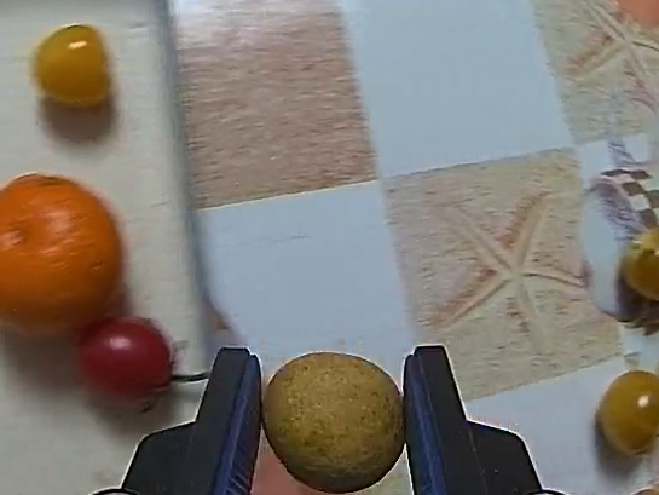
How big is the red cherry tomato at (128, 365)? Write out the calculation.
Actual span ≈ 2.2 cm
Edges: (106, 321), (147, 402)
Span in the image = √((147 − 106)² + (402 − 321)²) = 91 px
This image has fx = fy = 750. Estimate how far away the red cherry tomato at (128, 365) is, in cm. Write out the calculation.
Distance = focal length × actual span / span in the image = 750 × 2.2 / 91 = 18.1 cm
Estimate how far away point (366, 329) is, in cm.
20.0
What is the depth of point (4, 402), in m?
0.174
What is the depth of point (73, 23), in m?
0.205
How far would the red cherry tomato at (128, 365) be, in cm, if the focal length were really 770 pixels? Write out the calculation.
Distance = focal length × actual span / span in the image = 770 × 2.2 / 91 = 18.6 cm
